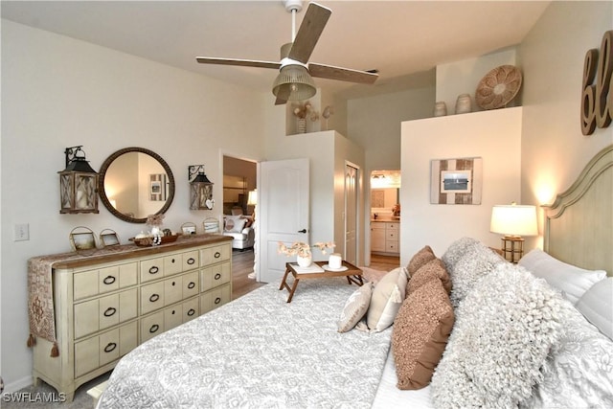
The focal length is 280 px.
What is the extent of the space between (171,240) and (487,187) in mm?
3423

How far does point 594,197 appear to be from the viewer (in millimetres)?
1516

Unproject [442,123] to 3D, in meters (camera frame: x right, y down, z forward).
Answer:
(1.64, -0.98, 3.35)

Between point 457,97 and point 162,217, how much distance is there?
3748 millimetres

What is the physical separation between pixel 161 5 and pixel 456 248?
9.41 feet

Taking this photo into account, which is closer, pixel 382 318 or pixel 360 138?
pixel 382 318

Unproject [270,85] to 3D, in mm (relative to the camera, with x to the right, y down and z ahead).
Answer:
(-518, -1712, 4004)

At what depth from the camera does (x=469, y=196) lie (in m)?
3.20

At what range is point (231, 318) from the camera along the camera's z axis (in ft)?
5.18

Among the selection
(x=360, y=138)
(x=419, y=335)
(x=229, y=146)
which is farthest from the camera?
(x=360, y=138)

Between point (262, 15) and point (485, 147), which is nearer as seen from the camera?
point (262, 15)

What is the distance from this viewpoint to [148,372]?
1151 millimetres

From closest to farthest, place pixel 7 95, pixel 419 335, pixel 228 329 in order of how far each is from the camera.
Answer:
pixel 419 335
pixel 228 329
pixel 7 95

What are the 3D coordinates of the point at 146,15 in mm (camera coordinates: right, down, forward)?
(-1311, -1542, 2270)

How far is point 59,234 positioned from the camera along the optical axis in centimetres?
229

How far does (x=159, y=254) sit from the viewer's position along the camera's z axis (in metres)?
2.43

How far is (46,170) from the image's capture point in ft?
7.28

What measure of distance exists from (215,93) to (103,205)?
1.94 m

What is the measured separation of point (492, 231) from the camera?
8.11 feet

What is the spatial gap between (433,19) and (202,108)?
8.73ft

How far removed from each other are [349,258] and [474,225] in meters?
2.14

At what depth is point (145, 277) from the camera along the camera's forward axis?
2309 mm
